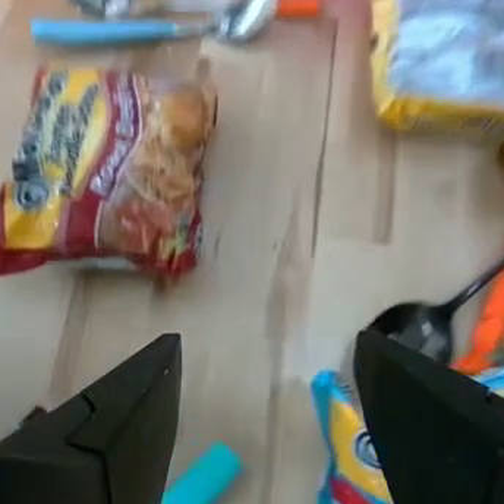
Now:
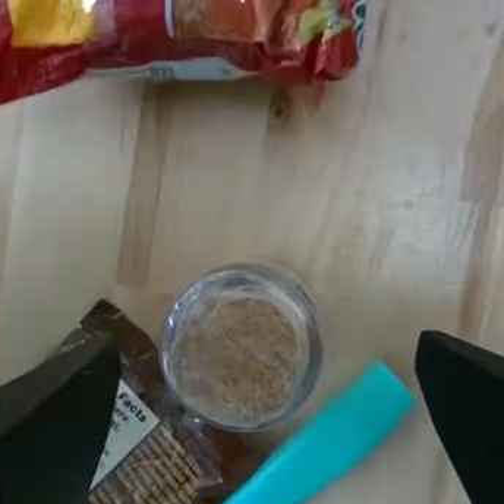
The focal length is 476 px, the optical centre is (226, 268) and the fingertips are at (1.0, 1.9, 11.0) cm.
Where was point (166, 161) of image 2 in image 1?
[88, 316]
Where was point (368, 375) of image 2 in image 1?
[214, 448]
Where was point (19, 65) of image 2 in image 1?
[4, 258]
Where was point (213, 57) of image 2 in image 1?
[119, 257]
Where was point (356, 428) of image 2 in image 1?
[208, 484]
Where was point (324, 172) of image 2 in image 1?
[186, 324]
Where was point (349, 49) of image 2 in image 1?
[191, 258]
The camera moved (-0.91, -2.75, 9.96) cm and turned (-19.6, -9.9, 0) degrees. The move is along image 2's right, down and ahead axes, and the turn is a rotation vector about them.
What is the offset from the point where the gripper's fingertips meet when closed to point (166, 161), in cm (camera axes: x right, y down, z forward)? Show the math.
In image 1: (88, 316)
Lens distortion: small, but the parallax is too slight for a reliable depth
Depth ≈ 16.3 cm
Right of the camera = (x − centre x) × depth / focal length = (166 − 226) × 16.3 / 476 = -2.1 cm
Down from the camera = (y − centre y) × depth / focal length = (161 − 268) × 16.3 / 476 = -3.7 cm
From the fingertips = (right, down, depth) − fingertips = (-2.1, -3.7, 16.3) − (1.0, 1.9, 11.0) = (-3.1, -5.6, 5.3) cm
Between the fingers? no
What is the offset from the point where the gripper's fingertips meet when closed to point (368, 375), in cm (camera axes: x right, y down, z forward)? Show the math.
In image 1: (214, 448)
Lens distortion: small
With the camera's turn undone = (214, 448) rotated by (19.6, 9.9, 0) degrees = (296, 278)
Shift in y = 278 − 375 = -97 px
Pixels from centre = 278 − 268 = 10 px
Depth = (focal length × move down − pixels from centre × move ahead) / shift = (476 × (-2.75) − 10 × 9.96) / (-97) = (-1309 − 99.6) / (-97) = -1408.6 / (-97) = 14.5 cm
Right of the camera = (x − centre x) × depth / focal length = (368 − 226) × 14.5 / 476 = 4.3 cm
Down from the camera = (y − centre y) × depth / focal length = (375 − 268) × 14.5 / 476 = 3.3 cm
From the fingertips = (right, down, depth) − fingertips = (4.3, 3.3, 14.5) − (1.0, 1.9, 11.0) = (3.3, 1.4, 3.5) cm
Between the fingers? no
